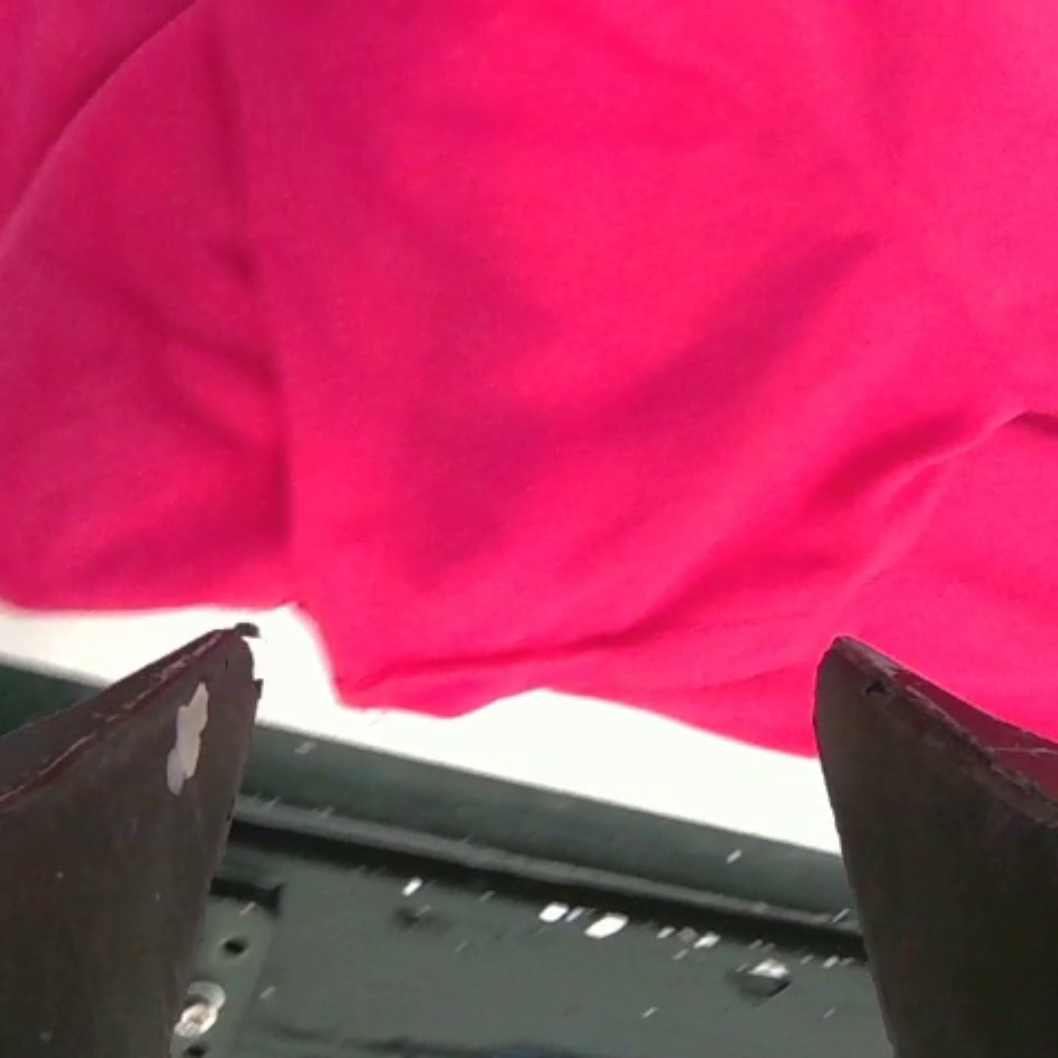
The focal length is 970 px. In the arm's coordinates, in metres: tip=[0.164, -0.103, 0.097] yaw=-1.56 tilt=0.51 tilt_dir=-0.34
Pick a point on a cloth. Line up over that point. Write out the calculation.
Cloth: at (630, 344)
Going straight down, the gripper lands at: (458, 491)
Gap right in the picture: about 0.038 m
Gap up in the picture: about 0.033 m
Picture right, in the arm's axes = (cos(yaw), sin(yaw)) = (cos(-1.56), sin(-1.56)) = (0.011, -1.000)
Picture up, in the arm's axes = (-sin(yaw), cos(yaw)) = (1.000, 0.011)
Move = gap right * picture right + gap up * picture up = 0.038 * (0.011, -1.000) + 0.033 * (1.000, 0.011) = (0.033, -0.038) m
Goal = tip + move = (0.164, -0.103) + (0.033, -0.038) = (0.197, -0.141) m
Distance to move = sqrt(0.033^2 + (-0.038)^2) = 0.050 m
Lined up to begin with (within 0.02 m)? 0.050 >= 0.02, so no
